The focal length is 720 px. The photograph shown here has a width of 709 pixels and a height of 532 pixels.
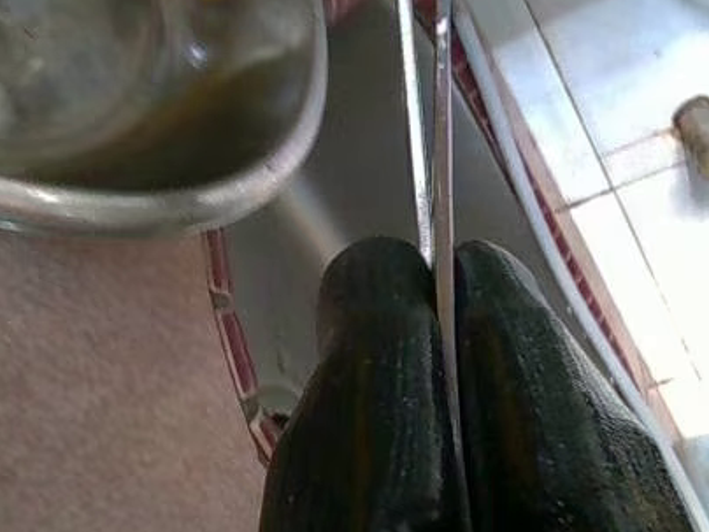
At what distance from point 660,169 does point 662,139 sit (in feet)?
0.077

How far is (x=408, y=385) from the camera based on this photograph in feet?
0.218

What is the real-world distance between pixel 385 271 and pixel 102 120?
8.7 cm

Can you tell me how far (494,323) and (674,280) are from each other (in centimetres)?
52.9

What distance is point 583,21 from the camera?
0.455 meters

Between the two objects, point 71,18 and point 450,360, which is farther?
point 71,18

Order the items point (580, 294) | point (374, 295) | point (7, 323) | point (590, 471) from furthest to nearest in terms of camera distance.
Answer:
1. point (580, 294)
2. point (7, 323)
3. point (374, 295)
4. point (590, 471)

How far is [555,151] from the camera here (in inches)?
19.95

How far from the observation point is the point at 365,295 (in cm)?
7.9

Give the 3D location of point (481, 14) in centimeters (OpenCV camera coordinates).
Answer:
(8.7, -17.1, 46.5)

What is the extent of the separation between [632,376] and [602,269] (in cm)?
8.6

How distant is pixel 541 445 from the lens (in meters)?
0.061

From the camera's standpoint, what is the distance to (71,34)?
139 millimetres

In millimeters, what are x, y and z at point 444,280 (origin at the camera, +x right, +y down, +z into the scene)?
(11, 2, 84)

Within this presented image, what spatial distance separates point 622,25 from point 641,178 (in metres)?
0.115

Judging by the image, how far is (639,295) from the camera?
0.557 meters

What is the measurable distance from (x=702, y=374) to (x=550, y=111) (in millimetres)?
273

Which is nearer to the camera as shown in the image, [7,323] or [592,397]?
[592,397]

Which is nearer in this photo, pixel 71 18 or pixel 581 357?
pixel 581 357

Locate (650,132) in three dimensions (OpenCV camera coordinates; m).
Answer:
(0.210, -0.095, 0.485)

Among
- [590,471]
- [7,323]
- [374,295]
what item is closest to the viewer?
[590,471]

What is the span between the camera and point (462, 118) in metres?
0.419

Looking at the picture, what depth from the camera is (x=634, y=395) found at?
0.485 meters
